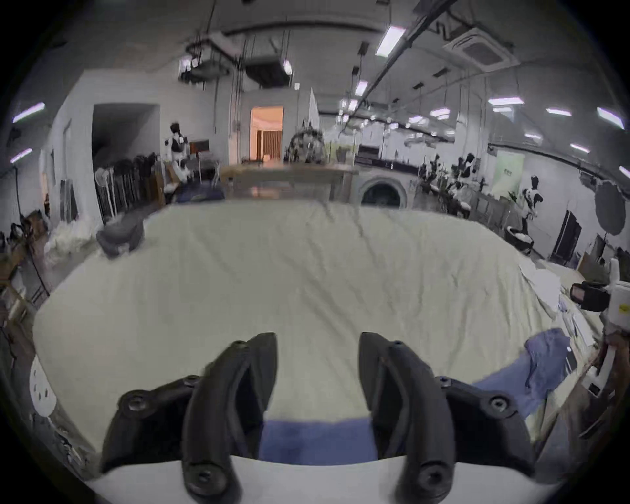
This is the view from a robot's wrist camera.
**How far is the spot at (474,208) to the spot at (252,314), in cm? Leave out the unit.**
664.4

**How much distance separates the camera from the spot at (235,117), in cm? Leave out the unit.**
472.2

**What is the depth value of the spot at (252,314), in cm? Leave out the unit.**
30.0

**What distance separates the spot at (165,263) from the camera, in cm? Leave out the unit.**
37.5

**what's the real distance the spot at (283,163) to the spot at (350,377)
Measure in cm. Leave out the unit.**
125.6

